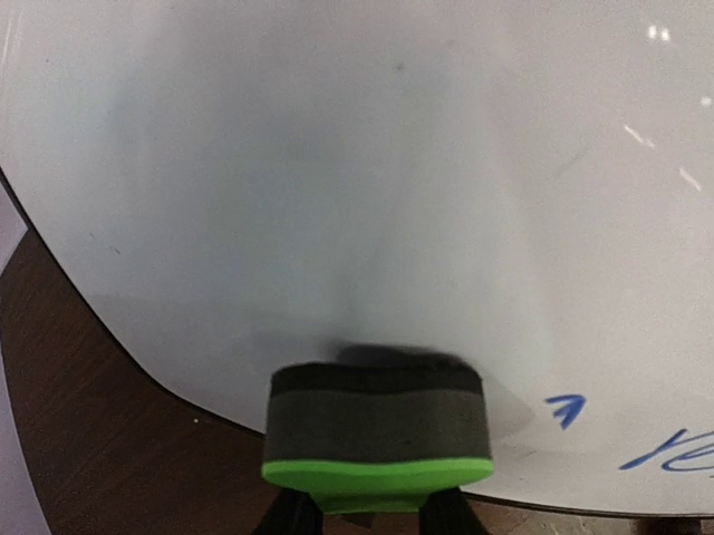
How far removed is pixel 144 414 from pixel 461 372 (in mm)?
221

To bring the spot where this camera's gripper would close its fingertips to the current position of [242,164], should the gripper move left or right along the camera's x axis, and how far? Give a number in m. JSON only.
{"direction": "left", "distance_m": 0.022}

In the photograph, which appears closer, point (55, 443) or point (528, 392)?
point (528, 392)

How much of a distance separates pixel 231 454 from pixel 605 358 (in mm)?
188

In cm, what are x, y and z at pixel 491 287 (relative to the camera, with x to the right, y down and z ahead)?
(2.2, 0.1, 6.2)

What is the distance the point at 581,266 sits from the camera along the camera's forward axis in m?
0.053

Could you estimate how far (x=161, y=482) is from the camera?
0.192 meters

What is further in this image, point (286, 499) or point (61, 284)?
point (61, 284)

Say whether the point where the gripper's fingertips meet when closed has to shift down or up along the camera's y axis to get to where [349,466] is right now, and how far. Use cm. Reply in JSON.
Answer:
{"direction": "up", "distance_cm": 2.1}

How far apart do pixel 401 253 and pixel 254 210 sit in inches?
1.10

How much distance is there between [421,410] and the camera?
6.4 cm

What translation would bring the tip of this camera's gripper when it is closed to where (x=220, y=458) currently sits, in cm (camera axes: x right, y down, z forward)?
(-8.3, 4.8, 9.0)

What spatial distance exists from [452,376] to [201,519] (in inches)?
8.03

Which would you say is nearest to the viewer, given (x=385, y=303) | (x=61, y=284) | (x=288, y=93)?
(x=288, y=93)

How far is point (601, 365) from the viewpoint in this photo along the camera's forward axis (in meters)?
0.066

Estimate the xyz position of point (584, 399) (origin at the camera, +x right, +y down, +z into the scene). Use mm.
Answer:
(51, 28, 74)

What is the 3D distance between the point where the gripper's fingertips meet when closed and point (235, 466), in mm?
124

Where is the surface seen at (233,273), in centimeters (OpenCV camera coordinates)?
(-2.9, -0.1, 8.0)

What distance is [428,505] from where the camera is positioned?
0.218 ft

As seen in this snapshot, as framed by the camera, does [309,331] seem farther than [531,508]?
No

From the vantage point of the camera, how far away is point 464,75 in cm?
4.1

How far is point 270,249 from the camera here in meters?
0.073

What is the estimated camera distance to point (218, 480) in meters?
0.182

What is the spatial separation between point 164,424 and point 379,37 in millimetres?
235

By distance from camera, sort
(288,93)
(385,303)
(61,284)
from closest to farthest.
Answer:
1. (288,93)
2. (385,303)
3. (61,284)

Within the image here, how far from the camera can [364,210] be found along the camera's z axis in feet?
0.198
